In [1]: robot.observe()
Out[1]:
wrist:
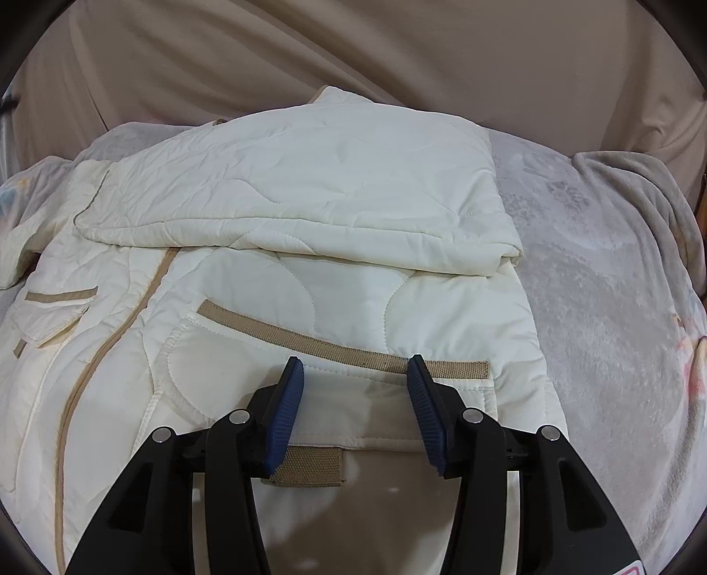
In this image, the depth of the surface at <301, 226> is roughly 15.8 centimeters.
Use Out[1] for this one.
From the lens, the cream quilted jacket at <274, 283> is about 14.5 centimeters away.
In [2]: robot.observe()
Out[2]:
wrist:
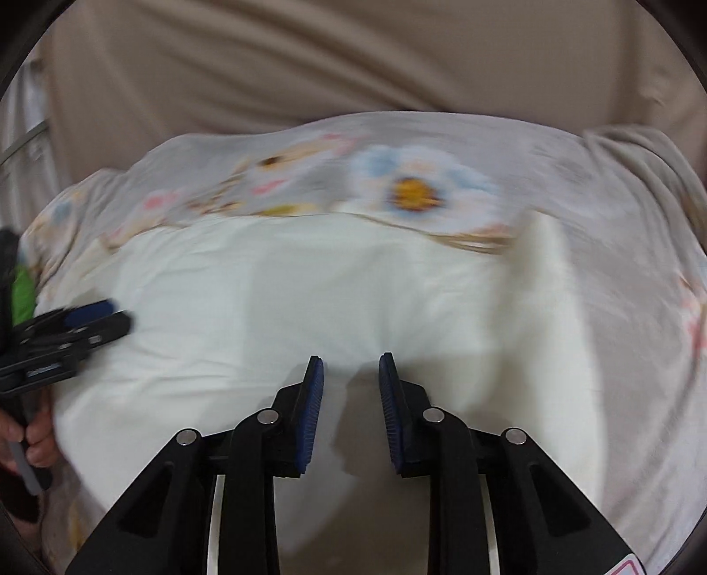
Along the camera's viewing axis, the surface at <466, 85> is 32.1 centimeters out.
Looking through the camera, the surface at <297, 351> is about 14.4 centimeters away.
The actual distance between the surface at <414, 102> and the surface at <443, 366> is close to 45.3 centimeters.
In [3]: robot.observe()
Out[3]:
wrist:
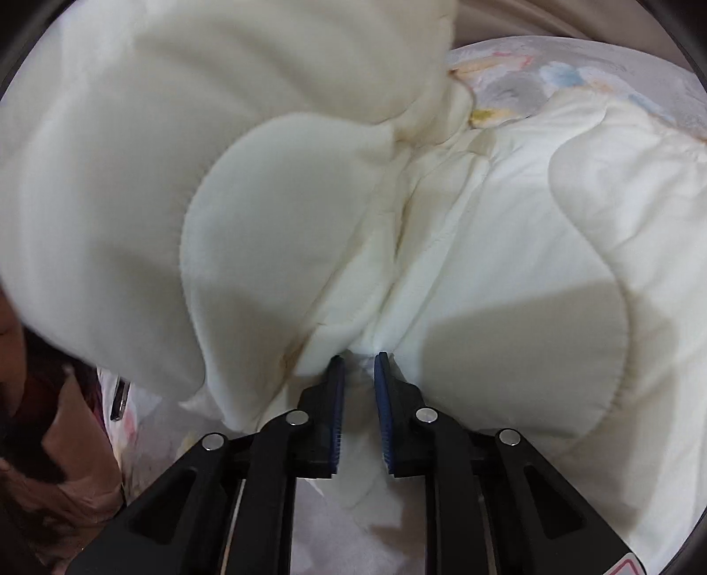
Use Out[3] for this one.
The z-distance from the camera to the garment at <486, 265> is 11.0 centimeters.
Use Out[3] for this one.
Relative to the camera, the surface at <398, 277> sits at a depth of 12.7 centimeters.
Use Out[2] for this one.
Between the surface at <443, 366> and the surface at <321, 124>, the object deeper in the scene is the surface at <321, 124>.
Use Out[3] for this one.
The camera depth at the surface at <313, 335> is 11.8 centimeters.
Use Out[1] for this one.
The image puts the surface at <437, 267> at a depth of 14.7 centimeters.
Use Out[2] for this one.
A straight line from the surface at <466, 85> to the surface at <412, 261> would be 39.1 centimeters long.
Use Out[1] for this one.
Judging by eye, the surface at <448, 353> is 11.9 centimeters from the camera.
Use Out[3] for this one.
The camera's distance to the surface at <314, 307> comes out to 12.1 centimeters.
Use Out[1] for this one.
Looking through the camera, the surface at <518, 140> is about 32.7 centimeters away.
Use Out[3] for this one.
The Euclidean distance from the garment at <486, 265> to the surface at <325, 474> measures 10.1 centimeters.
